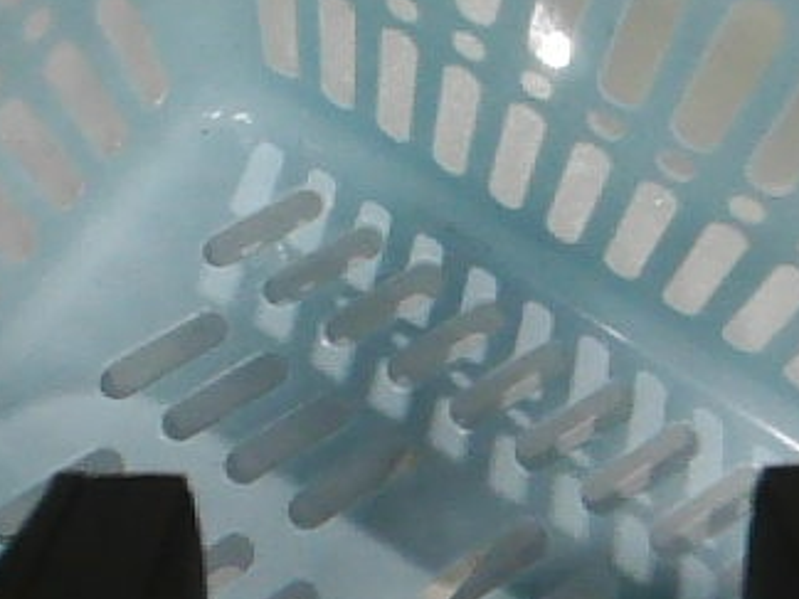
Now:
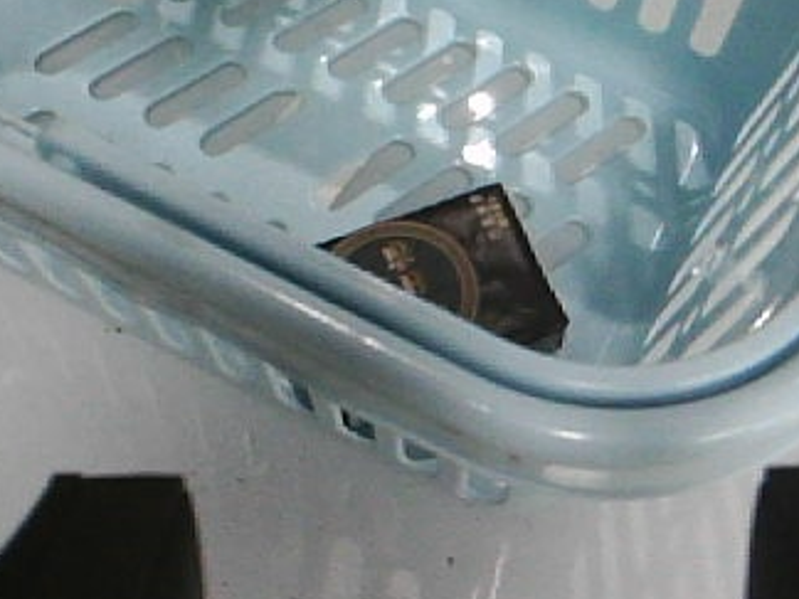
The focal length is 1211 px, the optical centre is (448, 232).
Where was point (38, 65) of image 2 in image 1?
[102, 385]
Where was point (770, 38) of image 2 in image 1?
out of view
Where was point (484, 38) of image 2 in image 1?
[644, 382]
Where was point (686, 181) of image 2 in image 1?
out of view
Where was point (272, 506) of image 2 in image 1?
out of view
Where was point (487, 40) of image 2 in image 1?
[646, 385]
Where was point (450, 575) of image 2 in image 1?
out of view
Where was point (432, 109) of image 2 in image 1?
[574, 481]
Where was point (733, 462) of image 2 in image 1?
out of view
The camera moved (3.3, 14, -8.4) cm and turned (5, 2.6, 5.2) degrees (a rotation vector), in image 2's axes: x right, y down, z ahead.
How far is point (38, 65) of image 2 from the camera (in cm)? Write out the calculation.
In image 1: (102, 385)
Lens distortion: small
Corrected for the turn = (102, 385) rotated by (-5, -2.6, -5.2) degrees = (56, 531)
Shift in y = 531 - 65 = 466 px
Pixels from centre = 531 - 232 = 299 px
Depth = (focal length · move down - pixels from centre · move ahead) / shift = (1211 · 14 - 299 · (-8.4)) / 466 = (16954 - (-2511.6)) / 466 = 19465.6 / 466 = 41.8 cm
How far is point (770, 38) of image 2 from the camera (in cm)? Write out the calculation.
In image 1: out of view, so can't triangulate
Depth ≈ 37.8 cm
